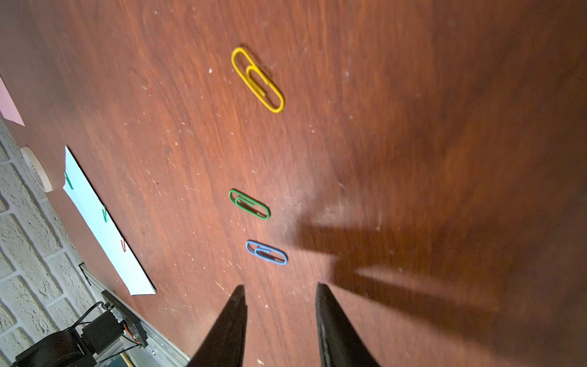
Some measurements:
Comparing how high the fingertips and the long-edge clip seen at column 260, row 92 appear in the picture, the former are lower.
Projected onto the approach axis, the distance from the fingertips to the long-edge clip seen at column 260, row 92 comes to 0.03 m.
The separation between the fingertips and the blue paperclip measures 0.03 m.
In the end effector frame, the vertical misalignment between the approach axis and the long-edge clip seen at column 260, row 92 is 0.08 m up.
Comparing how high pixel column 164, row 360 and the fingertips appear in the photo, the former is lower.
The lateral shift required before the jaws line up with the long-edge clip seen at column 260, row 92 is 0.01 m left.
